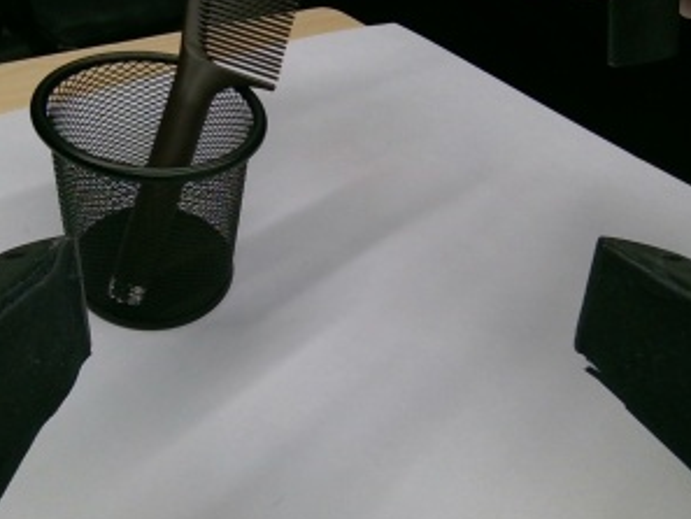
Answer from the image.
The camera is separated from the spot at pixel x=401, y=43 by 553 millimeters.
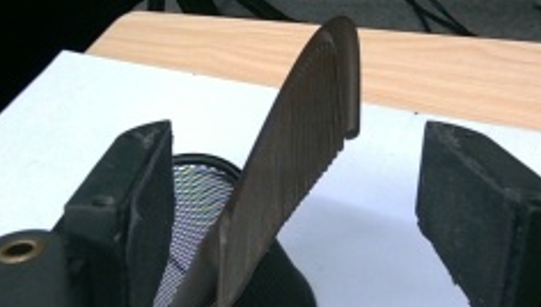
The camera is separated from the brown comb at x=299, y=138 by 103 millimeters.
